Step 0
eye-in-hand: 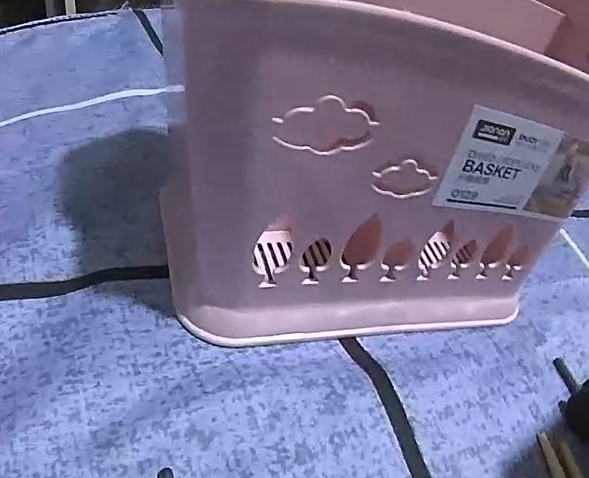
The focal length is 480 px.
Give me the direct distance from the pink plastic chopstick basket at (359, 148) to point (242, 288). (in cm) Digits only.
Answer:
5.6
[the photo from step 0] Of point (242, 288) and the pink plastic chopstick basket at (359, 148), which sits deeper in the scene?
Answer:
point (242, 288)
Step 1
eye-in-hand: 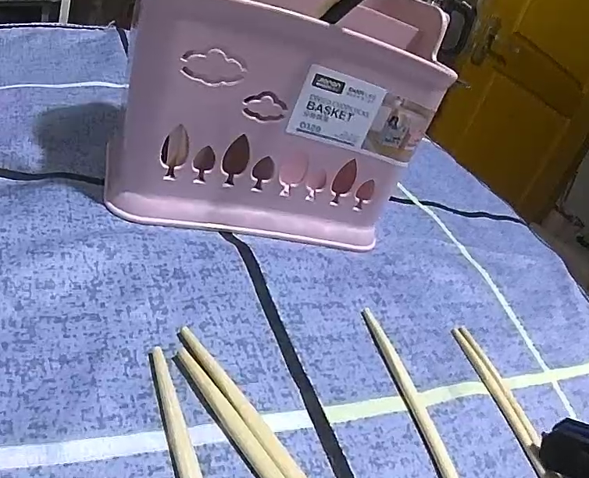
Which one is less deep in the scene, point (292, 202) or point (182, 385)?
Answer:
point (182, 385)
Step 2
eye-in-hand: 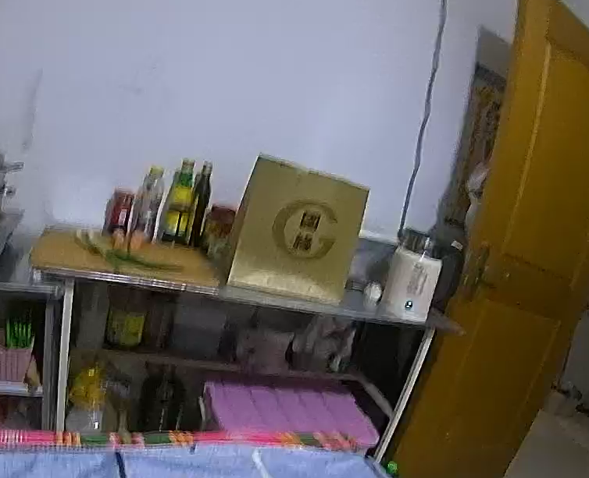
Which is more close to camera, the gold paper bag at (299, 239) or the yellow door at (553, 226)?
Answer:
gold paper bag
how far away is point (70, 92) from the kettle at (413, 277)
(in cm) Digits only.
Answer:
111.2
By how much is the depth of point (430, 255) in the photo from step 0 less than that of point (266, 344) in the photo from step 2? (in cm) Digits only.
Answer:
136.9
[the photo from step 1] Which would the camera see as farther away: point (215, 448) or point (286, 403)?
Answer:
point (286, 403)
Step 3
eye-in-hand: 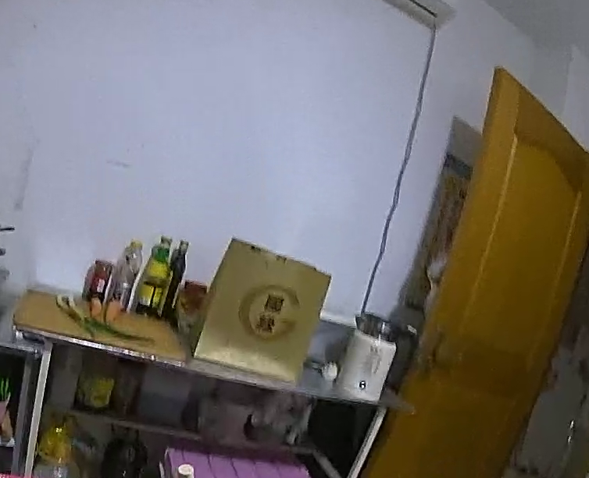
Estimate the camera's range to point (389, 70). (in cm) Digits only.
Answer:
182.0
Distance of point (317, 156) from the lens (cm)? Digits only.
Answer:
173.6
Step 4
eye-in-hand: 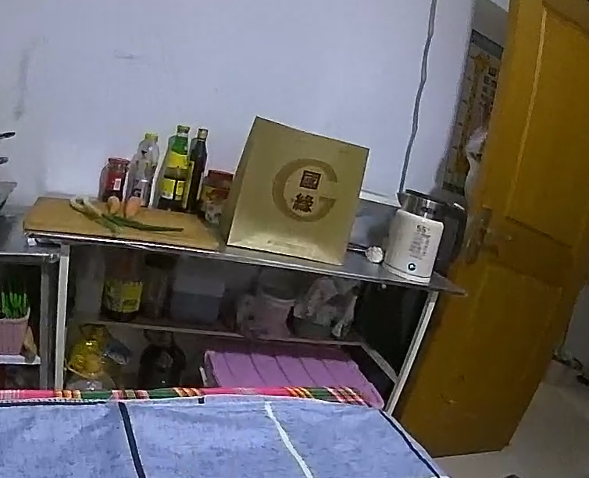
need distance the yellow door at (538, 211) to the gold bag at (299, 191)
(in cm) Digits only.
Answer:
95.3
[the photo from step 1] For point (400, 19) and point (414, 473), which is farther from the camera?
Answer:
point (400, 19)
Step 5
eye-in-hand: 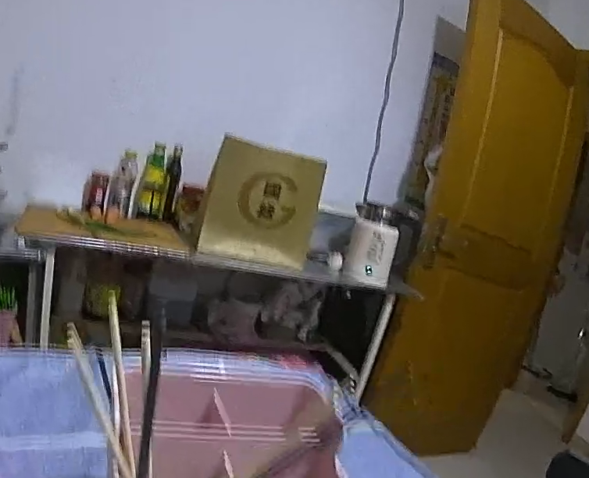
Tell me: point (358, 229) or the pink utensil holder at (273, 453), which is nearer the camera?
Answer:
pink utensil holder at (273, 453)
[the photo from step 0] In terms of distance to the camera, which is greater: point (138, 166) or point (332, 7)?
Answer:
point (138, 166)
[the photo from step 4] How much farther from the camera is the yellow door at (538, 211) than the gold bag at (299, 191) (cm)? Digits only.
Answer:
42.8
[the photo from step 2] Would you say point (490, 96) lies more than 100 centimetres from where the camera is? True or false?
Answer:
true
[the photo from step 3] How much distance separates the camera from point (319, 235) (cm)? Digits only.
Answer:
176.8
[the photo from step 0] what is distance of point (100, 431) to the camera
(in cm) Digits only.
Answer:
11.7
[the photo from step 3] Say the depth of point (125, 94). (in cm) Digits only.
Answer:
145.9
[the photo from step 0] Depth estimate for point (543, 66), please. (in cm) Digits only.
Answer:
10.9
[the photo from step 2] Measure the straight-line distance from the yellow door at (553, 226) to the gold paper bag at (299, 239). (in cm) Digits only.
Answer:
103.0
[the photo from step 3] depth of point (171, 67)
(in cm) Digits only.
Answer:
151.0
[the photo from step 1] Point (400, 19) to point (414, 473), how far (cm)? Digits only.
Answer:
23.6
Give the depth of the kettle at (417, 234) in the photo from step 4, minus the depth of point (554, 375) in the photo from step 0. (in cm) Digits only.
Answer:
111.8
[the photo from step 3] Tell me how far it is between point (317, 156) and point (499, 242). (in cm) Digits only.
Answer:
71.0
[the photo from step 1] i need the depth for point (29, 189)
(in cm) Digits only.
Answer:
20.1
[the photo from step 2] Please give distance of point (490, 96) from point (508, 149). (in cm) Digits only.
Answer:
51.2
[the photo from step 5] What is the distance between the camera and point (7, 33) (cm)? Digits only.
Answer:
126.5
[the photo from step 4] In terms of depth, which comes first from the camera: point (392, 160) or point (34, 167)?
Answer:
point (34, 167)
